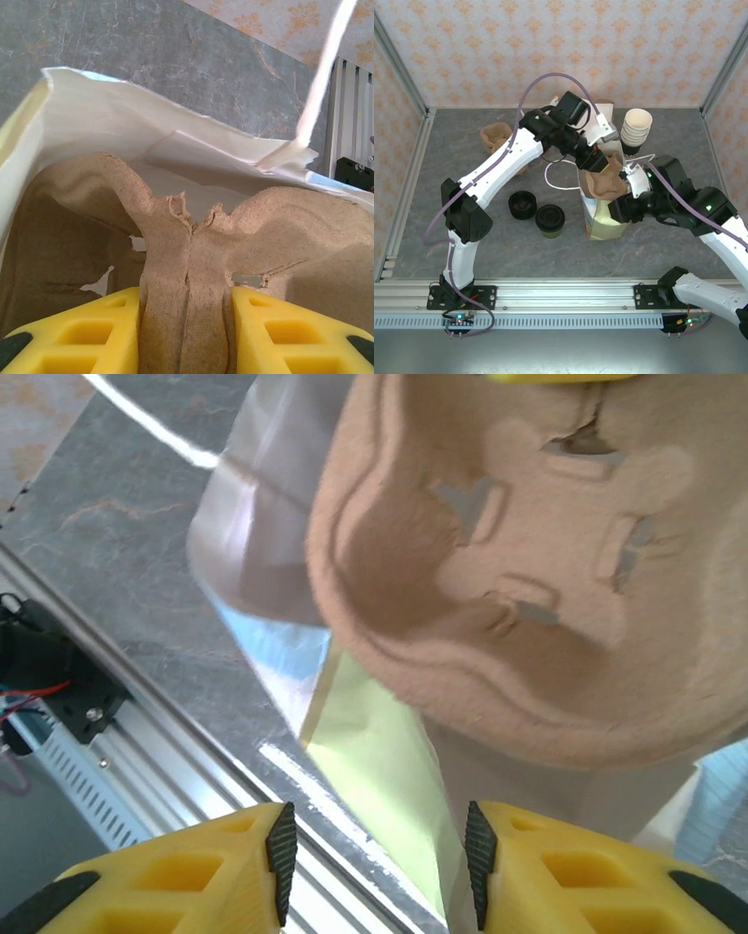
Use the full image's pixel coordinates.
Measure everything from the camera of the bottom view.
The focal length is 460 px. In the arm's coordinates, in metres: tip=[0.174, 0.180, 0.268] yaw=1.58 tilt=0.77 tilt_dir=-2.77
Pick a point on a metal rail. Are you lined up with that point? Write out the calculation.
Metal rail: at (176, 771)
Where the gripper would land if it went straight down: (496, 784)
Offset right in the image ≈ -0.286 m
Offset up in the image ≈ 0.010 m
Image right, in the arm's axes = (cos(yaw), sin(yaw)) = (cos(1.58), sin(1.58)) = (-0.009, 1.000)
Image up, in the arm's axes = (-sin(yaw), cos(yaw)) = (-1.000, -0.009)
Move = offset right × image right + offset up × image up = -0.286 × (-0.009, 1.000) + 0.010 × (-1.000, -0.009) = (-0.007, -0.286) m
Target = tip + move = (0.174, 0.180) + (-0.007, -0.286) = (0.167, -0.106) m
Distance to move = √((-0.007)² + (-0.286)²) = 0.286 m
Lined up (within 0.02 m)? 0.286 ≥ 0.02, so no
